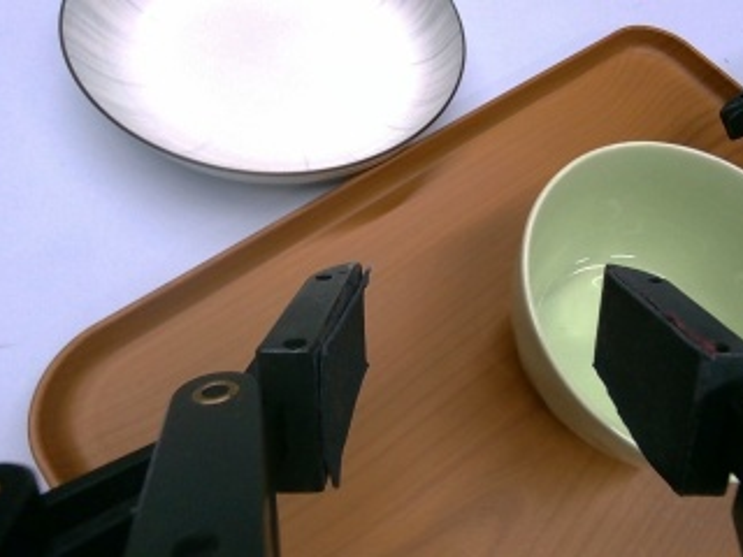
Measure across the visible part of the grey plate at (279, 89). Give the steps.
Real size: about 15.8 cm
Opposite edges: (84, 91), (453, 91)
Size in the image = 453 - 84 = 369 px
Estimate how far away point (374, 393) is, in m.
0.20
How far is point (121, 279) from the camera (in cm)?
20.1
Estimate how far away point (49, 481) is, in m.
0.16
